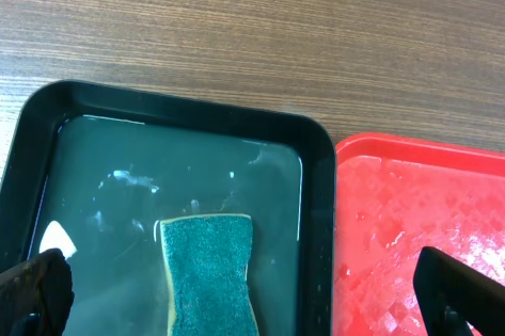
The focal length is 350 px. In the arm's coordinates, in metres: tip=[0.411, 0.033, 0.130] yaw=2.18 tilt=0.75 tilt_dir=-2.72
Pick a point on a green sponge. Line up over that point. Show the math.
Green sponge: at (207, 239)
Going straight down, the gripper lands at: (208, 254)
Error right in the picture ≈ -0.001 m
Error up in the picture ≈ 0.008 m
Picture right, in the arm's axes = (cos(yaw), sin(yaw)) = (cos(2.18), sin(2.18)) = (-0.572, 0.820)
Picture up, in the arm's axes = (-sin(yaw), cos(yaw)) = (-0.820, -0.572)
Move = error right · picture right + error up · picture up = -0.001 · (-0.572, 0.820) + 0.008 · (-0.820, -0.572) = (-0.006, -0.005) m
Goal = tip + move = (0.411, 0.033) + (-0.006, -0.005) = (0.405, 0.028) m
Distance to move = √((-0.006)² + (-0.005)²) = 0.008 m
Lined up before moving (within 0.02 m)? 0.008 < 0.02, so yes
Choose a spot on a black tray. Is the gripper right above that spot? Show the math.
Black tray: at (69, 99)
Going straight down, the gripper lands at: (208, 254)
Error right in the picture ≈ -0.089 m
Error up in the picture ≈ 0.090 m
Picture right, in the arm's axes = (cos(yaw), sin(yaw)) = (cos(2.18), sin(2.18)) = (-0.572, 0.820)
Picture up, in the arm's axes = (-sin(yaw), cos(yaw)) = (-0.820, -0.572)
Move = error right · picture right + error up · picture up = -0.089 · (-0.572, 0.820) + 0.090 · (-0.820, -0.572) = (-0.023, -0.124) m
Goal = tip + move = (0.411, 0.033) + (-0.023, -0.124) = (0.388, -0.091) m
Distance to move = √((-0.023)² + (-0.124)²) = 0.126 m
Lined up (within 0.02 m)? 0.126 ≥ 0.02, so no
